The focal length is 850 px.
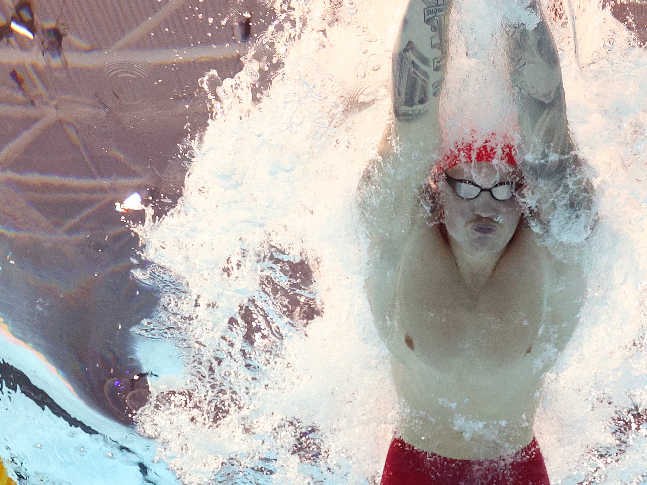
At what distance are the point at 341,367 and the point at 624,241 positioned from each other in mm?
1267

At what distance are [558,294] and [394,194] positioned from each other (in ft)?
1.86

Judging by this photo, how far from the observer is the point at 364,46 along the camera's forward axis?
286 cm

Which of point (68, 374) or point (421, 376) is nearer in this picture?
point (421, 376)

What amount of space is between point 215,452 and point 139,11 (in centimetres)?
200

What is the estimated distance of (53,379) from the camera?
380 cm

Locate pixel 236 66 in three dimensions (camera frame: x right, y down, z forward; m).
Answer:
(-0.33, -0.70, 3.51)

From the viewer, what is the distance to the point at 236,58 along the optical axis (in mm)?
3504

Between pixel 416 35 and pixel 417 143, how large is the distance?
283 millimetres

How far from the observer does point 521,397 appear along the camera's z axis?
2.57 metres

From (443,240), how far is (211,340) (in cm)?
178

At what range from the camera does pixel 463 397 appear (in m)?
2.54

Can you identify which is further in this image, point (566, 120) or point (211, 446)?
point (211, 446)

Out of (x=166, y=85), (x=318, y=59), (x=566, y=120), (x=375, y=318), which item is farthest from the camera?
(x=166, y=85)

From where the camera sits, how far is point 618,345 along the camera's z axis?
11.2 feet

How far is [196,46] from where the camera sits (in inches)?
141

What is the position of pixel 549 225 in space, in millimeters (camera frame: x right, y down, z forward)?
(635, -49, 2335)

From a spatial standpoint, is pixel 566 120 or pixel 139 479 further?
pixel 139 479

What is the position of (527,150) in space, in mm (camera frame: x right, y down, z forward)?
(528, -238, 2171)

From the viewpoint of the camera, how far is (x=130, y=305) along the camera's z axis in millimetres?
3863

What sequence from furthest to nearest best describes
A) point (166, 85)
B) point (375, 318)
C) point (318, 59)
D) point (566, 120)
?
point (166, 85) → point (318, 59) → point (375, 318) → point (566, 120)

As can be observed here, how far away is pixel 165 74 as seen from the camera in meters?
3.64

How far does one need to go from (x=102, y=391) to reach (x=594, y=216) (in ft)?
7.86
